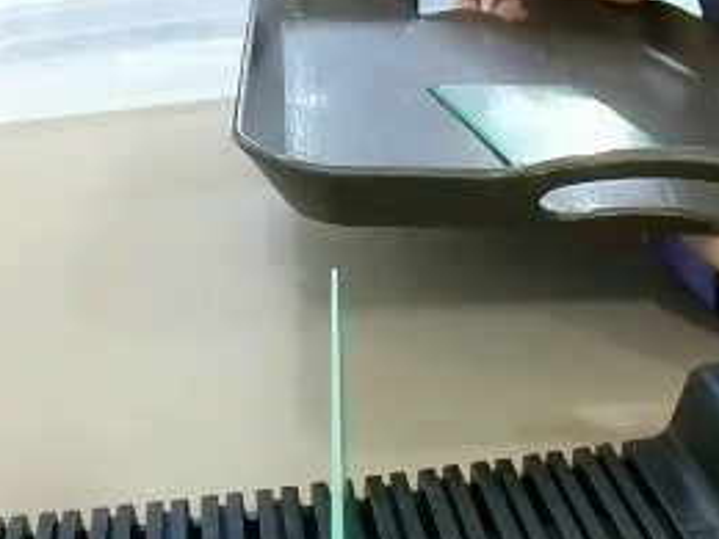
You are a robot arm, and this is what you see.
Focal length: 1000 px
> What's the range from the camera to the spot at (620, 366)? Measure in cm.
37.3
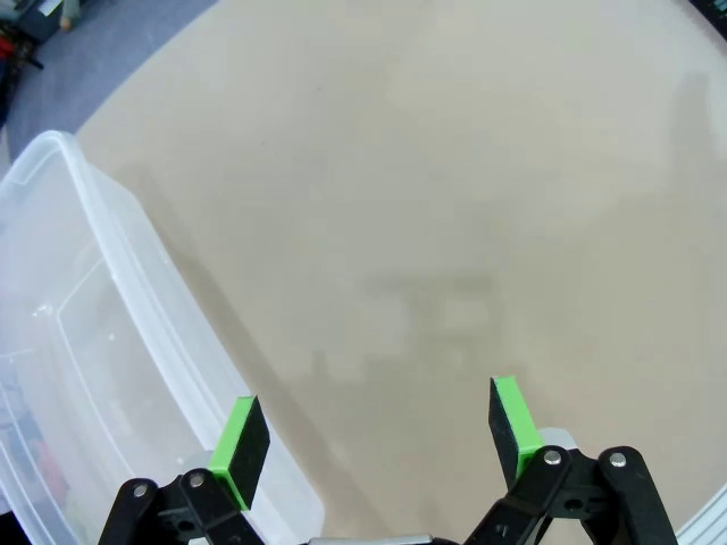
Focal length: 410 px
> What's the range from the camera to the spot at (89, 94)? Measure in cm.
131.3
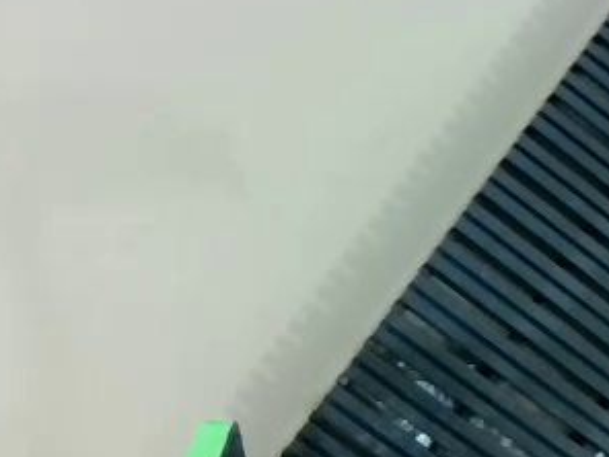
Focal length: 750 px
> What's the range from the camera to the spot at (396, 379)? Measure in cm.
24.6
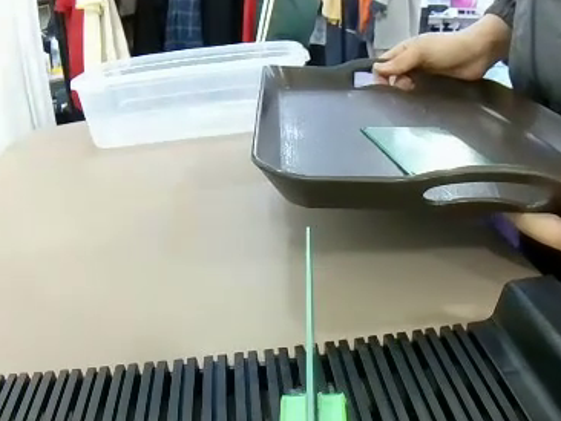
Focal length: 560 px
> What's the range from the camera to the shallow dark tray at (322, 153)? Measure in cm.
44.7
